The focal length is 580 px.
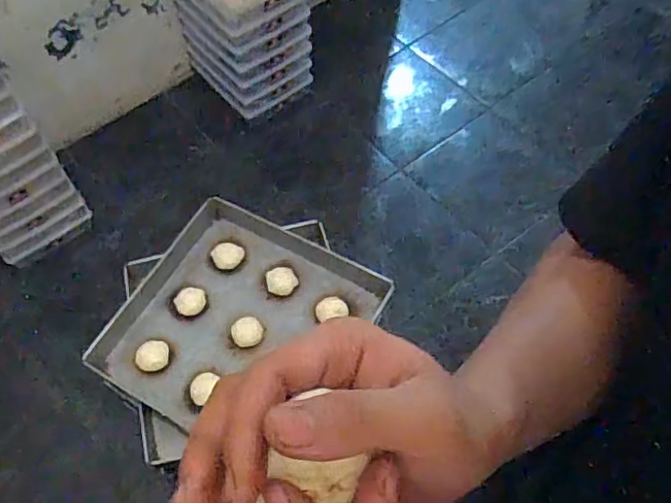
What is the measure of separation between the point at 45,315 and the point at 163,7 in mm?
1013

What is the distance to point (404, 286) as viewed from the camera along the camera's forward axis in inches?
71.02

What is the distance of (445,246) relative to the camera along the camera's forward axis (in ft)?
5.912

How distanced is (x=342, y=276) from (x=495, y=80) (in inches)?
51.82

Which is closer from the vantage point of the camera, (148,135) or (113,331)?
(113,331)

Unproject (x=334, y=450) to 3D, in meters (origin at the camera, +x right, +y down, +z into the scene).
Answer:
(-0.001, 0.068, 0.195)

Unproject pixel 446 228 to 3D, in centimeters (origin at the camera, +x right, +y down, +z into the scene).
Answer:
(32.6, -6.6, 178.8)

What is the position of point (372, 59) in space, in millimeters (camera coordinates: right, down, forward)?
(123, -674, 2119)

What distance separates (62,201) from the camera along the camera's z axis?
5.184ft

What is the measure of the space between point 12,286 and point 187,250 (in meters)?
0.893

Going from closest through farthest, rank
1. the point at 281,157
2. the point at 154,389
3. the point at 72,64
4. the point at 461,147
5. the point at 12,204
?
the point at 154,389, the point at 12,204, the point at 72,64, the point at 461,147, the point at 281,157

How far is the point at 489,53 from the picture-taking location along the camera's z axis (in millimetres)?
2113

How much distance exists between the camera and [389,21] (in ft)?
7.121

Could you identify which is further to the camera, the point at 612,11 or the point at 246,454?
the point at 612,11

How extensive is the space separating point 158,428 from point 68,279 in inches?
38.90

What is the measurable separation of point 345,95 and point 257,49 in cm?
40.9

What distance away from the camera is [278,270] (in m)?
1.104

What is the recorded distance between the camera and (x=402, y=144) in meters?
1.884

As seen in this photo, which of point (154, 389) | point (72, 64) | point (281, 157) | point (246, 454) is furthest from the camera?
point (281, 157)

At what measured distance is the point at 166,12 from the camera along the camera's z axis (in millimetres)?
1787

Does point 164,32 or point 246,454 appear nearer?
point 246,454

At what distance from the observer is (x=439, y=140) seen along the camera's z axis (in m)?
1.915

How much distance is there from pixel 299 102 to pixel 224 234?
3.090 ft
